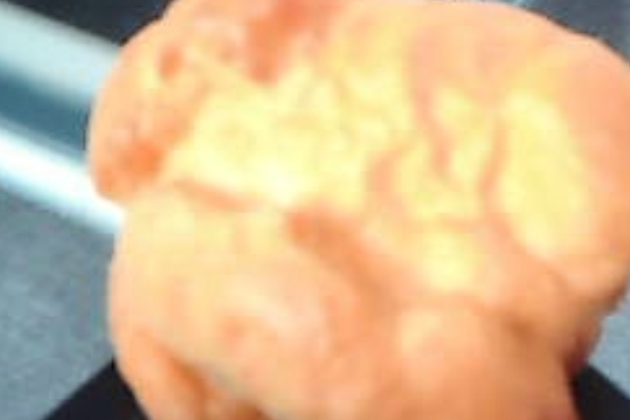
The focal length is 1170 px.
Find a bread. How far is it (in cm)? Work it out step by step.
Location: (382, 224)
Edge pixels: (110, 329), (600, 329)
Span in the image = 600 - 110 = 490 px
Actual span ≈ 3.9 cm
Distance from the camera = focal length · actual span / span in the image = 1170 · 3.9 / 490 = 9.3 cm
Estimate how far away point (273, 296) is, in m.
0.09
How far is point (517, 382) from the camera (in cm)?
8.6
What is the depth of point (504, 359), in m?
0.09
